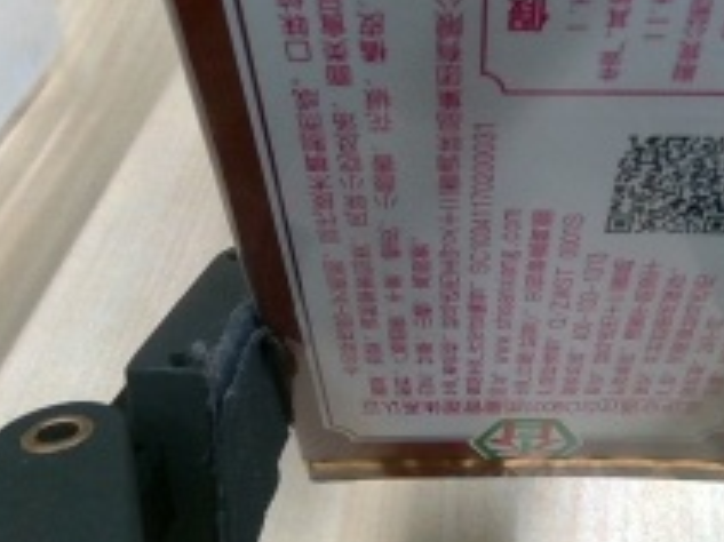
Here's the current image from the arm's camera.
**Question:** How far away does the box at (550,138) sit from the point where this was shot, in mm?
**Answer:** Looks like 58 mm.

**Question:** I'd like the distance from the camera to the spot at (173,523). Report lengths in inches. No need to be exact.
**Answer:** Around 3 in.

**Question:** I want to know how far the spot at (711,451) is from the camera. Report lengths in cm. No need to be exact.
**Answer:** 9 cm from the camera.

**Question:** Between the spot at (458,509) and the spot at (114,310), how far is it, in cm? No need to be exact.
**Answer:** Close to 9 cm.

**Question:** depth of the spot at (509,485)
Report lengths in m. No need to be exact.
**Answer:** Approximately 0.15 m.

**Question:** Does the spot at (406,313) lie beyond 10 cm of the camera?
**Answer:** No

